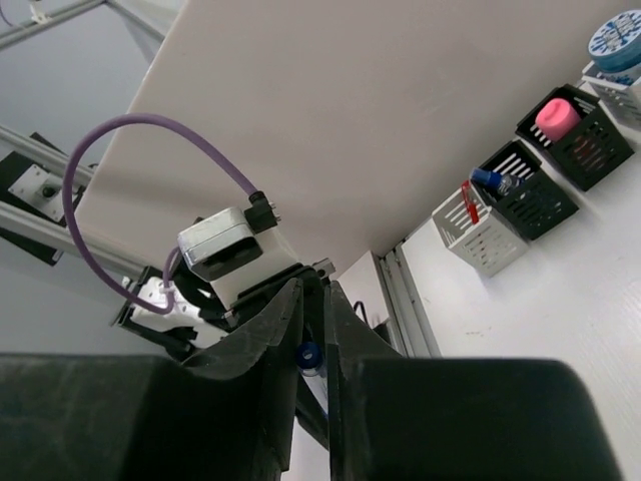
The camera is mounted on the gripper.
**Question:** depth check: the spot at column 120, row 255 beyond the spot at column 493, row 159? Yes or no?
**Answer:** yes

**Question:** Say the depth of the spot at column 138, row 93. Answer in a sentence.
**Answer:** It's about 24.4 inches away.

**Question:** the spot at column 428, row 195 vs the spot at column 142, row 327, which is further away
Answer in a sentence.
**Answer:** The spot at column 428, row 195 is further.

**Question:** Can you tell me whether the spot at column 246, row 107 or the spot at column 324, row 254 is closer to the camera? Answer in a sentence.
**Answer:** The spot at column 246, row 107 is the nearer one.

**Question:** Estimate the true distance between the spot at column 142, row 327 and the spot at column 324, row 254. Answer in a sentence.
**Answer:** They're about 16.4 inches apart.

**Question:** I'd like to know the distance between the spot at column 120, row 255 and the spot at column 493, row 159. Tell me briefly.
**Answer:** roughly 28.3 inches

